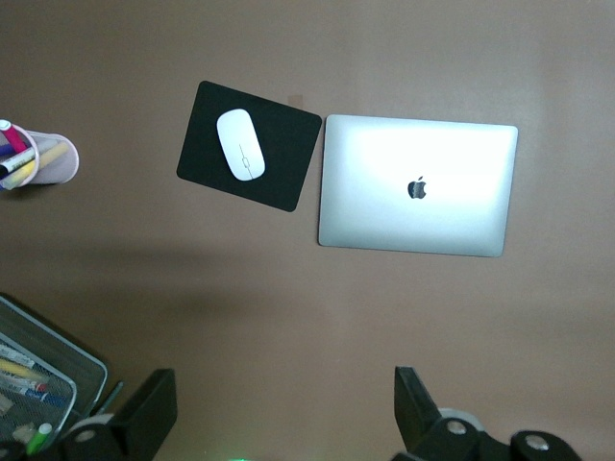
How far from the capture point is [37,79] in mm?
603

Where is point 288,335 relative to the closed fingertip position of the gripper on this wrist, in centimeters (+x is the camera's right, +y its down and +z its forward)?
(-2.7, 11.3, 48.2)

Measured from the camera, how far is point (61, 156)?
23.00 inches

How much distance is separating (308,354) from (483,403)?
0.320m

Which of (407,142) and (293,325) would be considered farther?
(293,325)

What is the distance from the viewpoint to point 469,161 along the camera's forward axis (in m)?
0.590

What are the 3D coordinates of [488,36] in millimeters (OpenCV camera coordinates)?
(274, -306, 569)

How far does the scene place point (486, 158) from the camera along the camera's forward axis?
588 millimetres

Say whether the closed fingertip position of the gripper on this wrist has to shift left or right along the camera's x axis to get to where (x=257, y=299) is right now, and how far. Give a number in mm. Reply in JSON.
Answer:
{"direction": "left", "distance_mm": 81}

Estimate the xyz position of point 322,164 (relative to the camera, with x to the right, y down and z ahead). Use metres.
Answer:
(0.019, -0.113, 0.604)

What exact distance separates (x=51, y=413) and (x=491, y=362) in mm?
751

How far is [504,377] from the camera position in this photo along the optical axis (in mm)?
642

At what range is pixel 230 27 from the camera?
1.905ft

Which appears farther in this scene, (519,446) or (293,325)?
(293,325)

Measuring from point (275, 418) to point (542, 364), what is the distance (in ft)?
1.565

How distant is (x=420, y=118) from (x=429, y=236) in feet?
0.623

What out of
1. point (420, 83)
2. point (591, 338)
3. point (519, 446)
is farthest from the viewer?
point (591, 338)

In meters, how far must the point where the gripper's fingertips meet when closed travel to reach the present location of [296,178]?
0.471

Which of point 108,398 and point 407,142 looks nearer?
point 407,142

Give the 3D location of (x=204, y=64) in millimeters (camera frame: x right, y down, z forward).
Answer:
(-169, -271, 590)

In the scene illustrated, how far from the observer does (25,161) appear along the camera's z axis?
0.529 metres

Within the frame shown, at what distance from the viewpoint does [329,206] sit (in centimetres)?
60.9

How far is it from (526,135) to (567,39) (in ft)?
0.498

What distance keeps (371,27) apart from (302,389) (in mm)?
613

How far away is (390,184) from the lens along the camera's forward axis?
600 mm

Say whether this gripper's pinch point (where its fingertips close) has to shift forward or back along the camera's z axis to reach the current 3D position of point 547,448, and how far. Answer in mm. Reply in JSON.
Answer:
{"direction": "back", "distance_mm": 72}

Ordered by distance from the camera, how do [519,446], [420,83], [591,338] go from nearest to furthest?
[519,446], [420,83], [591,338]
